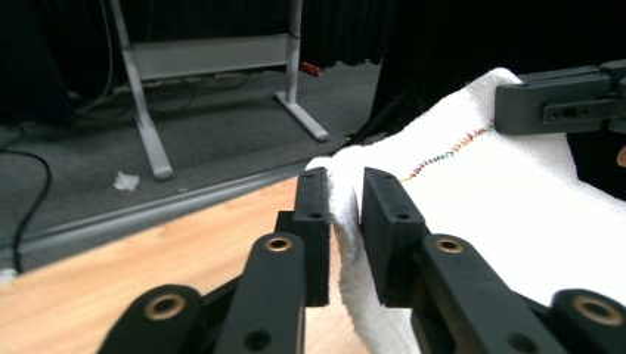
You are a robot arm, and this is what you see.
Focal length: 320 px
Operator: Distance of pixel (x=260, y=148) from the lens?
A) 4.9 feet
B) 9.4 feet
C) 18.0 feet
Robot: A
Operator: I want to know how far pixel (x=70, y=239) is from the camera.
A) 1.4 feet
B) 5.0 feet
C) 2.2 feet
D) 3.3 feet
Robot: D
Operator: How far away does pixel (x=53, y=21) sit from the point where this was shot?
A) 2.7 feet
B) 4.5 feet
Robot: B
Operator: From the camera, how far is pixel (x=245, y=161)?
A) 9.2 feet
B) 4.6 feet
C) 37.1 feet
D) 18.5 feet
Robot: B
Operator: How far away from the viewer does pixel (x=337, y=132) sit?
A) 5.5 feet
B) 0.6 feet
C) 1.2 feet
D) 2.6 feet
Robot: A
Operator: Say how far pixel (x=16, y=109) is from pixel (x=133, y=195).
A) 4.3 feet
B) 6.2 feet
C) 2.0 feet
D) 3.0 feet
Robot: C
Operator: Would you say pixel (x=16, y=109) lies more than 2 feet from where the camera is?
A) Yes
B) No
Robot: A
